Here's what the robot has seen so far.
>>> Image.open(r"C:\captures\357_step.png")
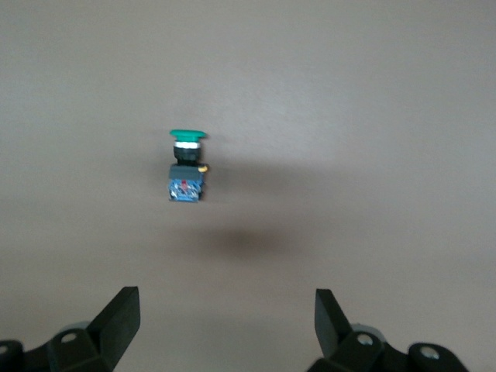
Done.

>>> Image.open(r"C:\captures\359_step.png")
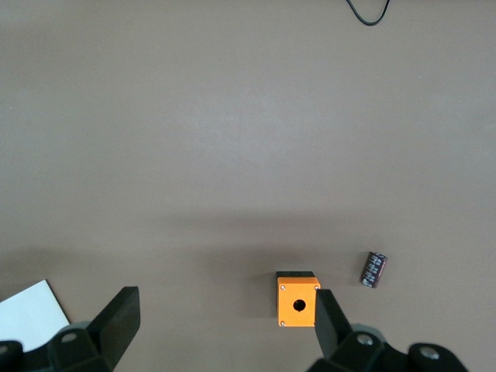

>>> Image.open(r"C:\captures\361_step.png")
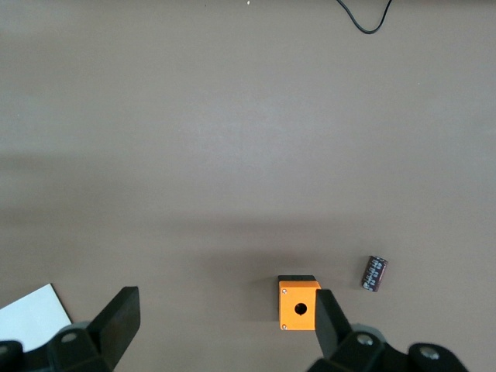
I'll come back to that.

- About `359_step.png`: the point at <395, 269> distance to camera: 58.0 cm.
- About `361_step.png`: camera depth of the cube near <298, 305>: 53.4 cm.
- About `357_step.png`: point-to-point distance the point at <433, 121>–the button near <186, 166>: 28.3 cm.
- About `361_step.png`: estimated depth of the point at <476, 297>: 58.7 cm.
